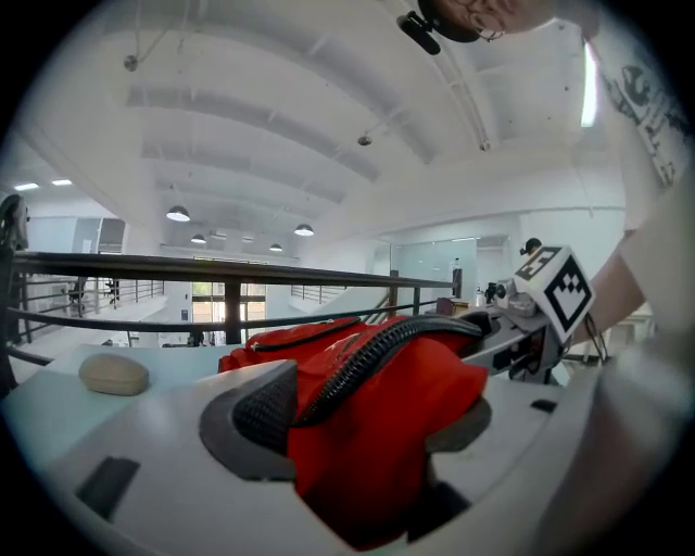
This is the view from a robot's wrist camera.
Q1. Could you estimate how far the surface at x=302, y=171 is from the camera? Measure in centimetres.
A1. I'd say 370.0 centimetres.

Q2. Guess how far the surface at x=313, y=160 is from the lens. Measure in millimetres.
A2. 3328 millimetres.

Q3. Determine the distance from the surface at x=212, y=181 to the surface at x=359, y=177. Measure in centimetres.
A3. It comes to 411.4 centimetres.

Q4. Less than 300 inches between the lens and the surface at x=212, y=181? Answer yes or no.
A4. Yes

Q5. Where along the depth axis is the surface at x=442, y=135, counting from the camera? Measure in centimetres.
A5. Depth: 213.1 centimetres.

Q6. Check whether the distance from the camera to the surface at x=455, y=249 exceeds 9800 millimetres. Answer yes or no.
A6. No

